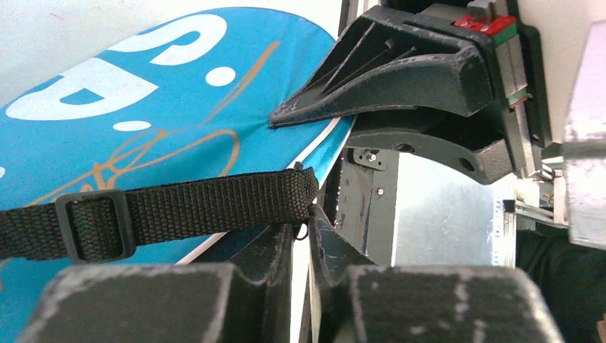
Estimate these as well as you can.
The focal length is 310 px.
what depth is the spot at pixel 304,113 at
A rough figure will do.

roughly 0.16 m

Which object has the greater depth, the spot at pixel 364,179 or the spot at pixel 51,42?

the spot at pixel 364,179

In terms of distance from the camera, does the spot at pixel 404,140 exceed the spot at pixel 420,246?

no

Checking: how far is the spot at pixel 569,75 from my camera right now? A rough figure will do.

roughly 0.09 m

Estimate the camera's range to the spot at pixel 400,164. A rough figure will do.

roughly 0.49 m

